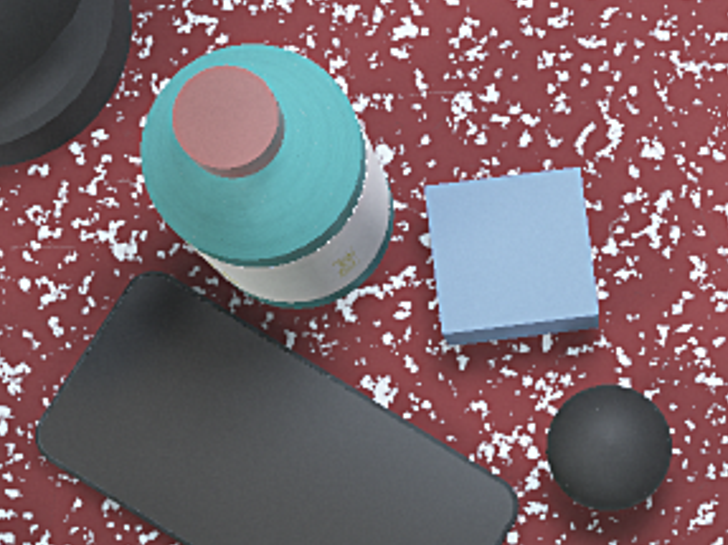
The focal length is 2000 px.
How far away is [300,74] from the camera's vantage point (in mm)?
617

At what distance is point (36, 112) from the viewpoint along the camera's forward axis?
2.298 feet

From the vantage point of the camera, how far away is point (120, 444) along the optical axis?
70.5cm

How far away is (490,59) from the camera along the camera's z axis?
72.1 cm

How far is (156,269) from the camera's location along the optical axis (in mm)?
722

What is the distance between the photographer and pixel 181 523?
0.697m

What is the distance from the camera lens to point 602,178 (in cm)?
70.9
